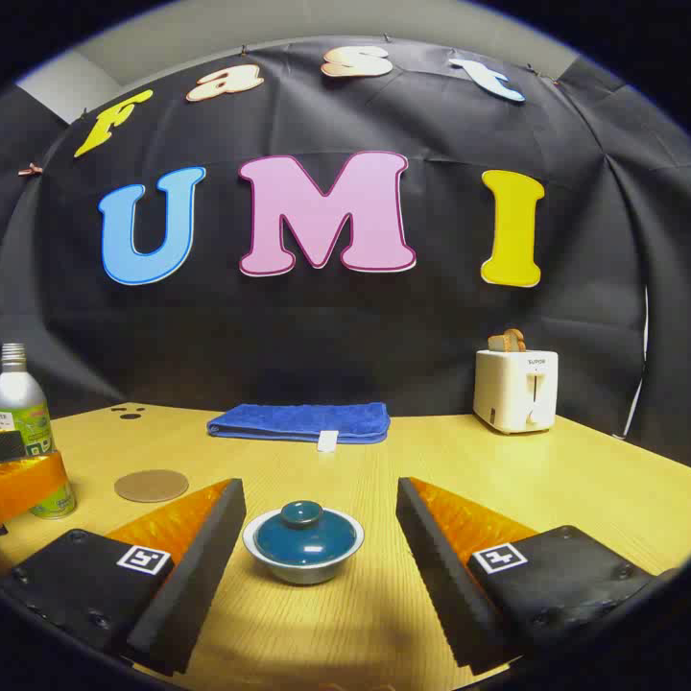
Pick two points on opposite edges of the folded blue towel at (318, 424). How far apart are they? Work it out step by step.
Actual size ≈ 37.9 cm
Endpoints: (207, 426), (390, 423)
Apparent size = √((390 - 207)² + (426 - 423)²) = 183 px
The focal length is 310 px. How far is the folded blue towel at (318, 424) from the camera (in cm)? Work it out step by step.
Distance = focal length × actual size / apparent size = 310 × 37.9 / 183 = 64.2 cm
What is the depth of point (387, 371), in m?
0.709
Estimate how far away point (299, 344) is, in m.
0.714
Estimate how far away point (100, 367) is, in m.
0.786
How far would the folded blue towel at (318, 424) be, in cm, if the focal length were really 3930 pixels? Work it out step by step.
Distance = focal length × actual size / apparent size = 3930 × 37.9 / 183 = 813.9 cm
